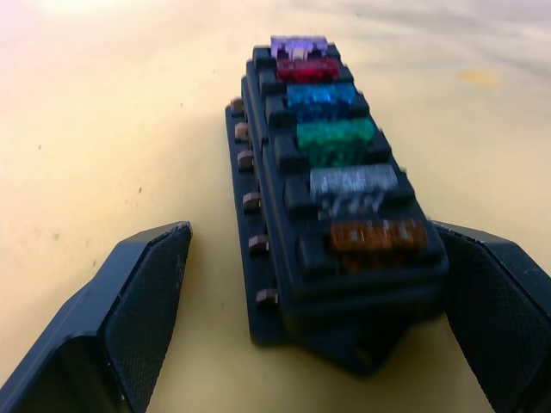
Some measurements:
From the camera, how far is the spot at pixel (109, 266)?
A) 0.05 meters B) 0.07 meters

B

At what distance from the camera does the spot at pixel (233, 288) appear?
A) 0.18 meters B) 0.10 meters

B

Please report the distance between the lens and the spot at pixel (357, 132).
A) 0.10 meters B) 0.03 meters C) 0.05 meters D) 0.18 meters

A

how far away is the spot at pixel (212, 262) from the camera in this shot
A) 0.10 meters B) 0.15 meters

A

